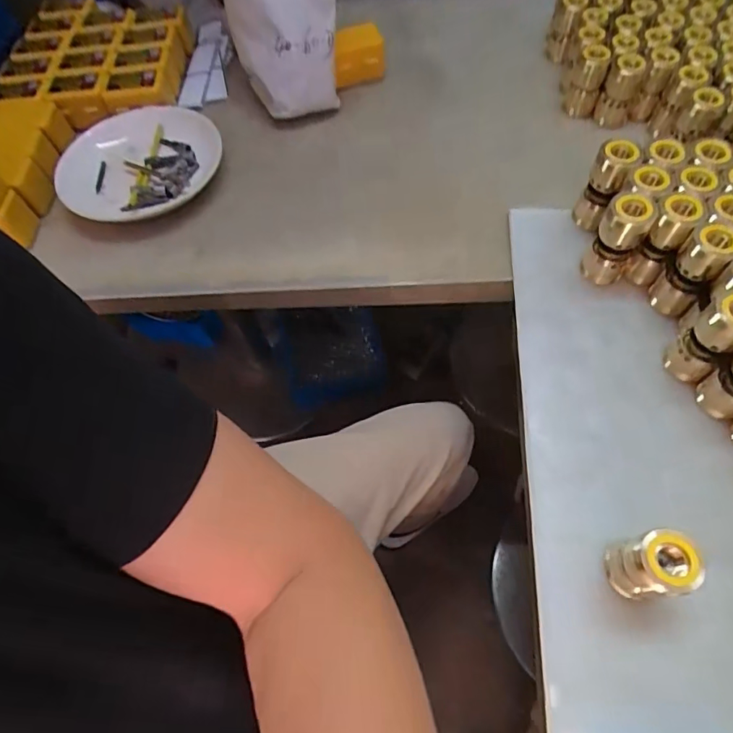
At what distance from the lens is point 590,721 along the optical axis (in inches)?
13.57

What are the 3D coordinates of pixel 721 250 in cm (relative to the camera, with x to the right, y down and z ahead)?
(30.2, -9.9, 41.6)

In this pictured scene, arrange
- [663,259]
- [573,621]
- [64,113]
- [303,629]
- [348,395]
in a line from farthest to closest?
[348,395] → [64,113] → [663,259] → [573,621] → [303,629]

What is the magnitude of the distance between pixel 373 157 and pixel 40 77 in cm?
45.3

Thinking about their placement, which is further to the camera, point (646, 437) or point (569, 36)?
point (569, 36)

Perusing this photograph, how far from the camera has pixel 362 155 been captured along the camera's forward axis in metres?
0.671

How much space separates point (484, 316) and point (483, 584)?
60.1 centimetres

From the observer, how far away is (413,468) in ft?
2.036

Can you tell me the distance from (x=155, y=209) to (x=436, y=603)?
0.898 metres

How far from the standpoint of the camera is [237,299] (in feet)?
1.829

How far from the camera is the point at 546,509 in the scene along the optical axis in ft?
1.382

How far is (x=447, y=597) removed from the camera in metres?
1.017

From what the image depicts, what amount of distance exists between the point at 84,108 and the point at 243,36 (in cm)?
23.1

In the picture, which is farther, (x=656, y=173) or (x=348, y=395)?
(x=348, y=395)

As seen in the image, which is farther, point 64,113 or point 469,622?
point 469,622

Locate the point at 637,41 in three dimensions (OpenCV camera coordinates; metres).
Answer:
(0.330, -0.395, 0.596)

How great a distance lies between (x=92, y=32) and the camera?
2.297ft

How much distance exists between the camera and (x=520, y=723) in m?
0.900

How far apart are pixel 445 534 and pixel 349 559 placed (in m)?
0.896

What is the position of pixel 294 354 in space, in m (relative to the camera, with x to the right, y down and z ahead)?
(-0.180, -0.030, 1.227)

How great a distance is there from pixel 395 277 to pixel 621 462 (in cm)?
28.1

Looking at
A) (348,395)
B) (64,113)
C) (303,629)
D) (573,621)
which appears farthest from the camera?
(348,395)

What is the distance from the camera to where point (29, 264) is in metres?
0.217
